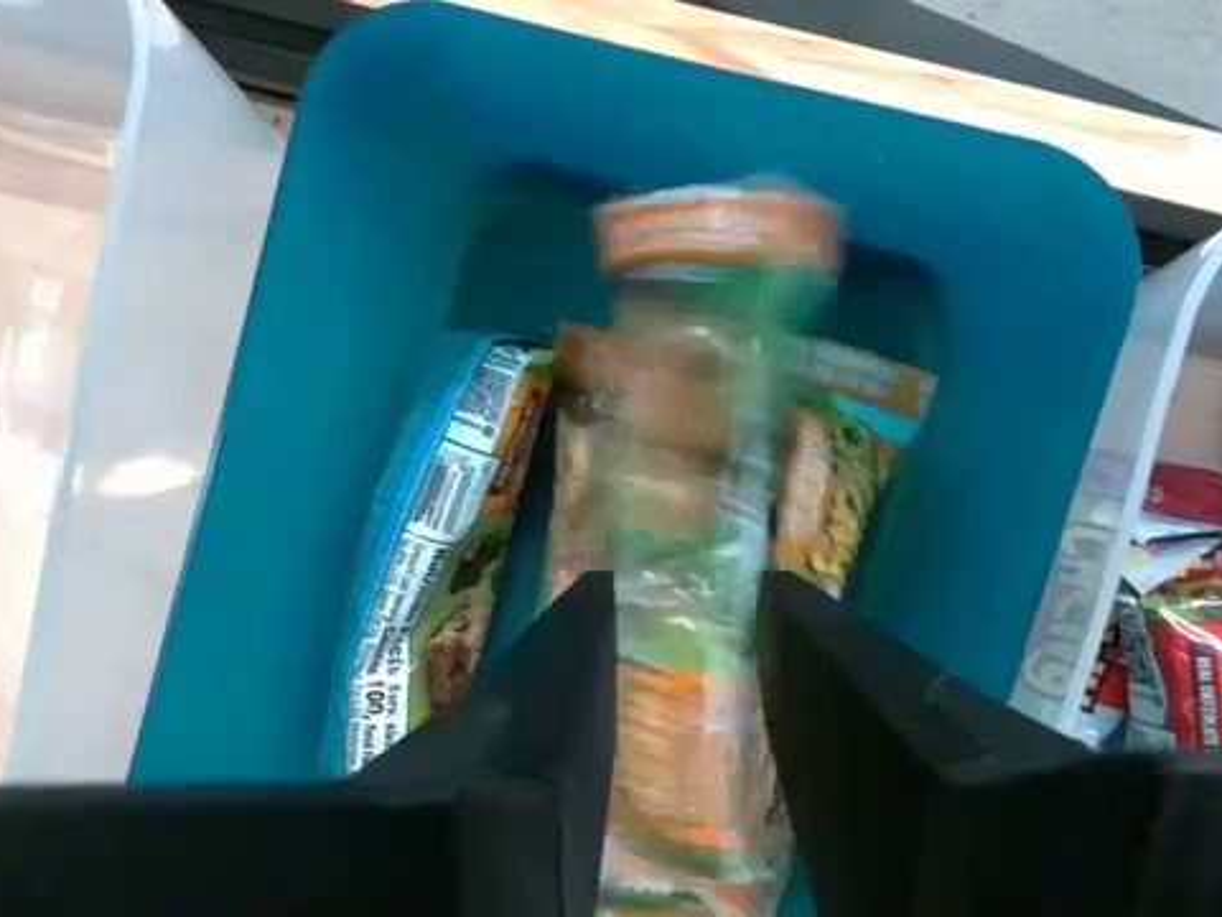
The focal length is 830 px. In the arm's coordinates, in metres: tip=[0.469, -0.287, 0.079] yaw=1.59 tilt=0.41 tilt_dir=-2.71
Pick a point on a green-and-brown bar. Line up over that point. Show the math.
Green-and-brown bar: pixel (688, 485)
Where the gripper would land: (701, 568)
Offset right in the image ≈ -0.003 m
Offset up in the image ≈ 0.014 m
Image right, in the arm's axes = (cos(yaw), sin(yaw)) = (cos(1.59), sin(1.59)) = (-0.019, 1.000)
Image up, in the arm's axes = (-sin(yaw), cos(yaw)) = (-1.000, -0.019)
Move = offset right × image right + offset up × image up = -0.003 × (-0.019, 1.000) + 0.014 × (-1.000, -0.019) = (-0.014, -0.003) m
Goal = tip + move = (0.469, -0.287) + (-0.014, -0.003) = (0.455, -0.290) m
Distance to move = √((-0.014)² + (-0.003)²) = 0.014 m
Lined up before moving (within 0.02 m)? 0.014 < 0.02, so yes
